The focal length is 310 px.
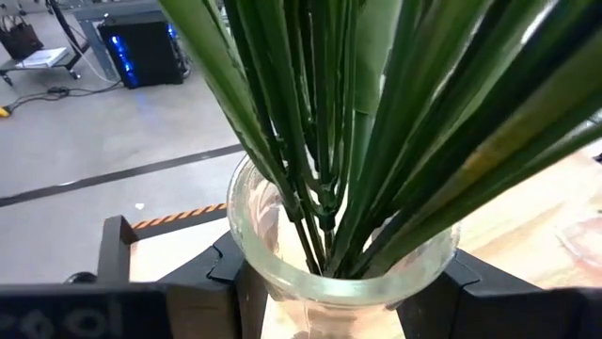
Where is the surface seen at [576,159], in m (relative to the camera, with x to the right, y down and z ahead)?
(0.250, -0.011, 0.276)

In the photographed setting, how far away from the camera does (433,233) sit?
0.06 metres

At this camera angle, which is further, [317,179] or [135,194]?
[135,194]

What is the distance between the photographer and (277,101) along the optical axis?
0.204 ft

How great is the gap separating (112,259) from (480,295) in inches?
8.36

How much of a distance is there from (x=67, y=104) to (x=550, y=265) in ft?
9.37

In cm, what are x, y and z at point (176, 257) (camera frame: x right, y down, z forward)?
(-9.0, 6.1, 21.6)

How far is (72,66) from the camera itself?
7.977ft

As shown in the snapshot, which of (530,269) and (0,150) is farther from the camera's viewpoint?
(0,150)

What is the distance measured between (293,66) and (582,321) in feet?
0.19

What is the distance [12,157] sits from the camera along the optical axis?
6.005ft

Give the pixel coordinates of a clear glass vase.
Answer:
(340,290)

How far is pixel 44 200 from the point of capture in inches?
62.68

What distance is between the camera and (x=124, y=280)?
197mm

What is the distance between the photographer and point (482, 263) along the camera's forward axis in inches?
2.68

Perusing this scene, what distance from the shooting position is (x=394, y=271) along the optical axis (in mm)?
67

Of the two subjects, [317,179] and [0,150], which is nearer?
[317,179]

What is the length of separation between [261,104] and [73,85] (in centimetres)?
305.8
